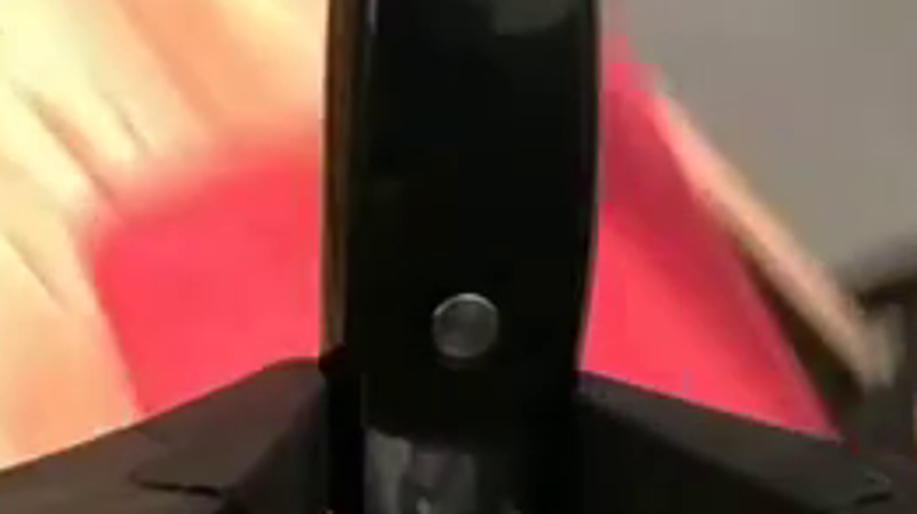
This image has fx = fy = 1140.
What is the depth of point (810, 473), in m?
0.066
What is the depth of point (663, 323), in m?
0.390
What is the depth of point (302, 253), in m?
0.399
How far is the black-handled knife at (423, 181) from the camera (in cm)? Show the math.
True size ~ 2.2 cm
Endpoints: (325, 178), (598, 189)
Apparent size = sqrt((598 - 325)**2 + (189 - 178)**2) = 273 px
Depth = focal length * true size / apparent size = 1140 * 2.2 / 273 = 9.2 cm
